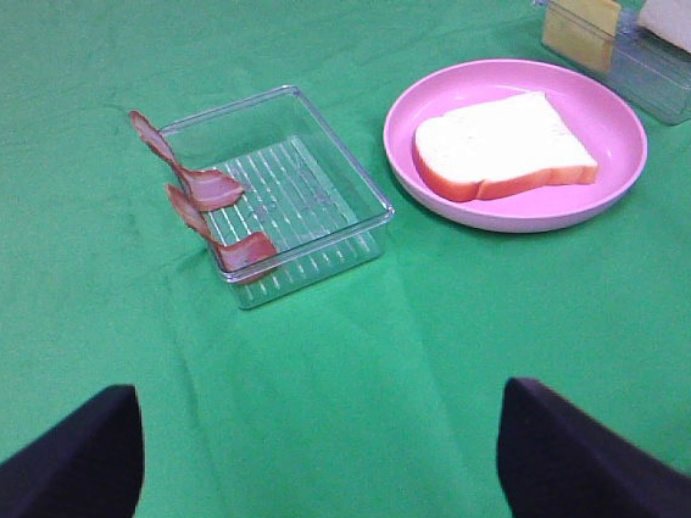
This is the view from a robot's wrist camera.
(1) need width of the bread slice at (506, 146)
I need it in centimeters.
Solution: 13.1 cm.
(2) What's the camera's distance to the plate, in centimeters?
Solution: 53.0 cm.
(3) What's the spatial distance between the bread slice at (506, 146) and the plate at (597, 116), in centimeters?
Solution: 10.0 cm.
